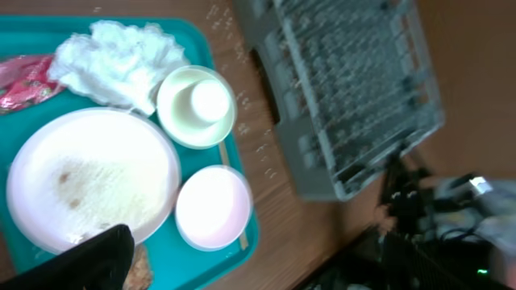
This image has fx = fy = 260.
Seen from my wrist camera, is the teal tray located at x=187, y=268 above or below my line, and how far in centimetres?
27.2 down

Does the teal tray appear on the left or right relative to the tool tip?
left

I need the distance from the fingertips to the red snack wrapper. Report lengths in centimetres. Leave out the unit.
34.8

distance from camera to the teal tray in centimetres? Leave out the unit.
39.8

